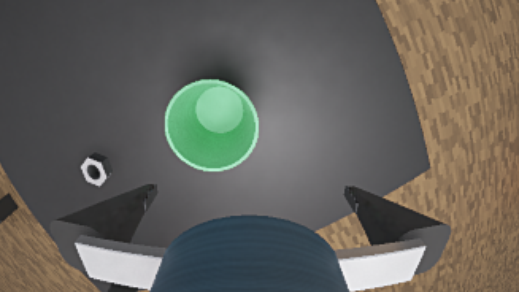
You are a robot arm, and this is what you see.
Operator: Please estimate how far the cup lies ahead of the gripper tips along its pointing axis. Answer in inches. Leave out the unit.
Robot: 7.3
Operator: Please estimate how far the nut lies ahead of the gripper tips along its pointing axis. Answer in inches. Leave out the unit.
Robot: 7.2
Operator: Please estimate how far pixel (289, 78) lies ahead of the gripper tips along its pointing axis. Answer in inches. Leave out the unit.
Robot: 7.4
